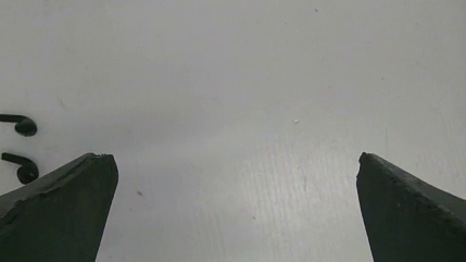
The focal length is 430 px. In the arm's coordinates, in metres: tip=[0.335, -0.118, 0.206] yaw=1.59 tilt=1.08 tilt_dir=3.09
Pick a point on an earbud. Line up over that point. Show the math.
Earbud: pixel (27, 172)
Going straight down, the gripper lands at: (205, 180)
Gap right in the image: about -0.133 m
Gap up in the image: about 0.005 m
Image right, in the arm's axes = (cos(yaw), sin(yaw)) = (cos(1.59), sin(1.59)) = (-0.019, 1.000)
Image up, in the arm's axes = (-sin(yaw), cos(yaw)) = (-1.000, -0.019)
Move = gap right * image right + gap up * image up = -0.133 * (-0.019, 1.000) + 0.005 * (-1.000, -0.019) = (-0.002, -0.133) m
New position = tip + move = (0.335, -0.118) + (-0.002, -0.133) = (0.333, -0.251) m
Distance to move = sqrt((-0.002)^2 + (-0.133)^2) = 0.133 m
Lined up already (within 0.02 m)? 0.133 >= 0.02, so no
